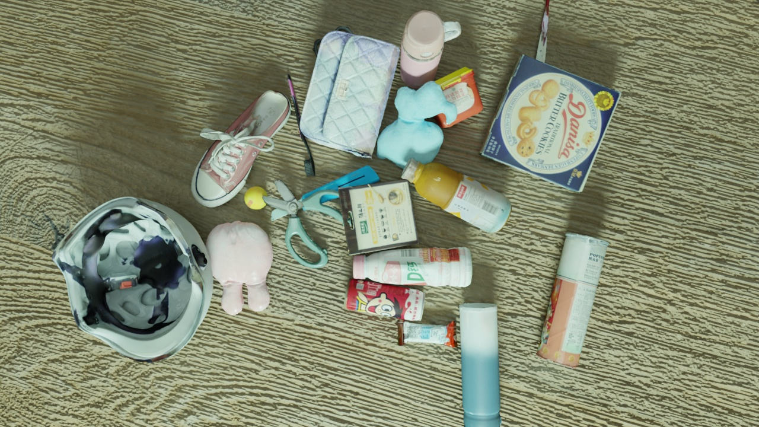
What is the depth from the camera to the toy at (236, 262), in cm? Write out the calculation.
Edges: (235, 221), (234, 315)
True span parallel to the image plane ≈ 16.2 cm
Apparent span = √((235 - 234)² + (315 - 221)²) = 94 px
Focal length ≈ 540 px
Depth = focal length · true span / apparent span = 540 · 16.2 / 94 = 93.1 cm
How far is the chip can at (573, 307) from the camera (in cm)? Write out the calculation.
Edges: (586, 235), (555, 362)
True span parallel to the image plane ≈ 21.7 cm
Apparent span = √((586 - 555)² + (362 - 235)²) = 131 px
Depth = focal length · true span / apparent span = 540 · 21.7 / 131 = 89.5 cm
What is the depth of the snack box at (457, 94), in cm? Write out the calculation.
Edges: (458, 69), (458, 122)
True span parallel to the image plane ≈ 9.1 cm
Apparent span = 122 - 69 = 53 px
Depth = focal length · true span / apparent span = 540 · 9.1 / 53 = 92.7 cm
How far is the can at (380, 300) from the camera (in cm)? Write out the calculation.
Edges: (346, 294), (423, 307)
True span parallel to the image plane ≈ 13.2 cm
Apparent span = √((423 - 346)² + (307 - 294)²) = 78 px
Depth = focal length · true span / apparent span = 540 · 13.2 / 78 = 91.4 cm
